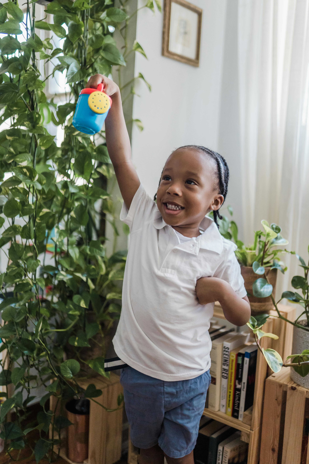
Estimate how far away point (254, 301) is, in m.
1.207
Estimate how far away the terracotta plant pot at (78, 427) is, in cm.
138.4
